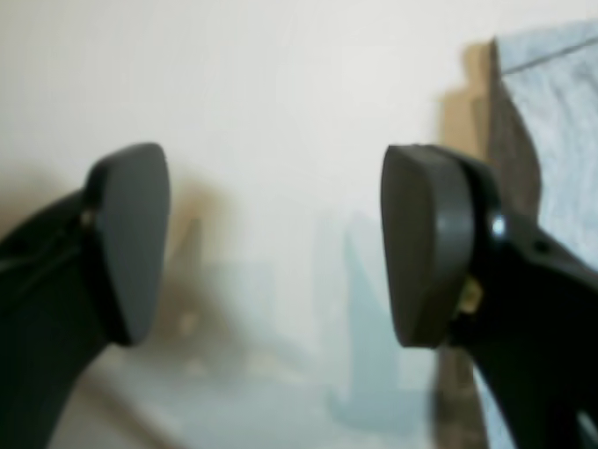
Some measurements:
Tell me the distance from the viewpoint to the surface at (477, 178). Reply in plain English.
The depth at the surface at (477, 178) is 8.6 cm.
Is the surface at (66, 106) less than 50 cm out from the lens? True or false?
true
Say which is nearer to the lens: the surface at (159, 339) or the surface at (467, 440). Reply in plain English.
Depth-wise, of the surface at (159, 339) and the surface at (467, 440), the nearer is the surface at (467, 440).
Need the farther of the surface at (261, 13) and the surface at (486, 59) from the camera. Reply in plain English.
As for the surface at (261, 13) and the surface at (486, 59), the farther away is the surface at (261, 13).
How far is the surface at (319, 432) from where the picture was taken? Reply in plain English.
The camera is separated from the surface at (319, 432) by 24.3 cm.
